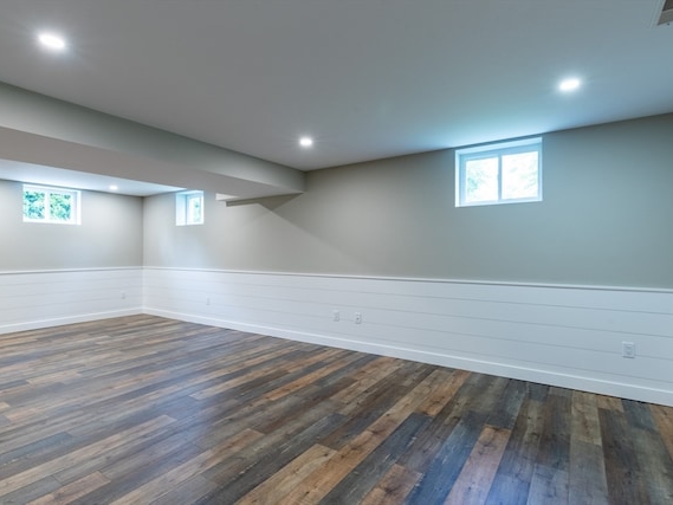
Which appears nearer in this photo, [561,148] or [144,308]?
[561,148]

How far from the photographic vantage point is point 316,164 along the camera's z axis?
473 cm

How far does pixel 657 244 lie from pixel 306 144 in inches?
125

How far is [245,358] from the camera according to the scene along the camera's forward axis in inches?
167

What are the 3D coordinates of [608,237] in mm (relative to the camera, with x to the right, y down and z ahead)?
(2341, -132, 3289)

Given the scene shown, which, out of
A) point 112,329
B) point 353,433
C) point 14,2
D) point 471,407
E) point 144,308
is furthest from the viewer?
point 144,308

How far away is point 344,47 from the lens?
2037 mm

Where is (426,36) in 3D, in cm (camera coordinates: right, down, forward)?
(46, -111, 193)

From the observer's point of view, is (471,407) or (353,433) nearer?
(353,433)

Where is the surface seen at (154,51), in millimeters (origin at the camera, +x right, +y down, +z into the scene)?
(-1005, -1108, 2049)

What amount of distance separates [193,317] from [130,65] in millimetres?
4777

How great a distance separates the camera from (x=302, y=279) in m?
5.11

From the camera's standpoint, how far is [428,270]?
4.19m

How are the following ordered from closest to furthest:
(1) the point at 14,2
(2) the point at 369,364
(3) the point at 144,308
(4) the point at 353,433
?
(1) the point at 14,2, (4) the point at 353,433, (2) the point at 369,364, (3) the point at 144,308

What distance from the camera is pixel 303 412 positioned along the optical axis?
9.40 feet

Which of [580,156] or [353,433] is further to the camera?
[580,156]

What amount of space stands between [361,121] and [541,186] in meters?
1.84

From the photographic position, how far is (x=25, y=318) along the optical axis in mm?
5565

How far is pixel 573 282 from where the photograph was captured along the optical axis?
135 inches

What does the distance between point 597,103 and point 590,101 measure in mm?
96

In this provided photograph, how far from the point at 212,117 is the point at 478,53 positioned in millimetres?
2043

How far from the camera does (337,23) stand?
1816mm

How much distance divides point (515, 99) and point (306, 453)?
280 centimetres
